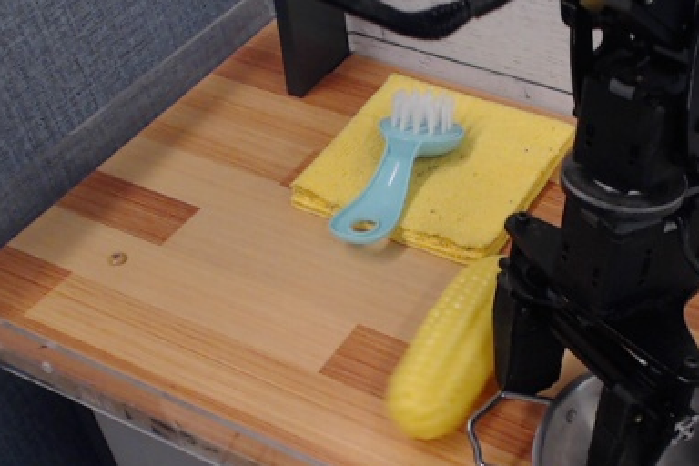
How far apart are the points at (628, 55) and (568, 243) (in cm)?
6.4
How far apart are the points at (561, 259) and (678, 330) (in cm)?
4.5
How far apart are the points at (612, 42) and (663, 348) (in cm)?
9.7
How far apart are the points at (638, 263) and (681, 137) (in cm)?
4.7
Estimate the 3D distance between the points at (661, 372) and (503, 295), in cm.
7.1
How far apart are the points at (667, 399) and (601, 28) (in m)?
0.118
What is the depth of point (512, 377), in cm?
41.5
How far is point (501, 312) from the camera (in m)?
0.402
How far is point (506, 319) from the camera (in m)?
0.400
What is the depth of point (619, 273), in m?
0.350
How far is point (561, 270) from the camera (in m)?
0.368
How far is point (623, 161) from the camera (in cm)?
33.0
